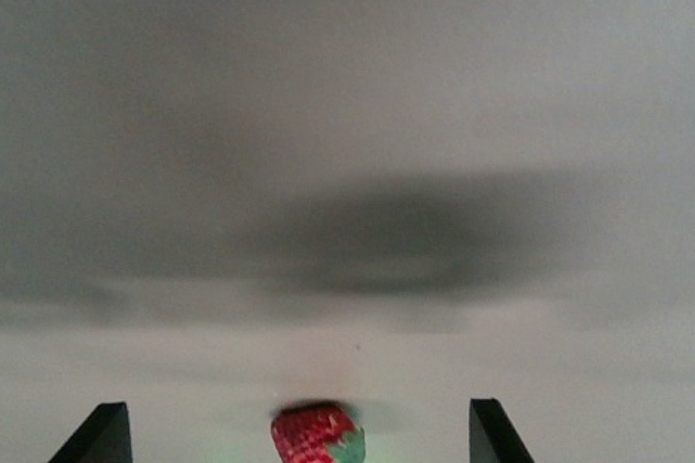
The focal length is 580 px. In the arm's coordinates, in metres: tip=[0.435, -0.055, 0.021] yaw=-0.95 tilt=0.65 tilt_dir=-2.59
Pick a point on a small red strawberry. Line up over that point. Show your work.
Small red strawberry: at (320, 442)
Where the gripper would land: (308, 325)
Gap right in the picture ≈ 0.004 m
Gap up in the picture ≈ -0.048 m
Picture right, in the arm's axes = (cos(yaw), sin(yaw)) = (cos(-0.95), sin(-0.95)) = (0.582, -0.813)
Picture up, in the arm's axes = (-sin(yaw), cos(yaw)) = (0.813, 0.582)
Move = gap right × picture right + gap up × picture up = 0.004 × (0.582, -0.813) + (-0.048) × (0.813, 0.582) = (-0.037, -0.031) m
Goal = tip + move = (0.435, -0.055) + (-0.037, -0.031) = (0.398, -0.086) m
Length of the move = √((-0.037)² + (-0.031)²) = 0.048 m
Lined up before moving (within 0.02 m)? 0.048 ≥ 0.02, so no
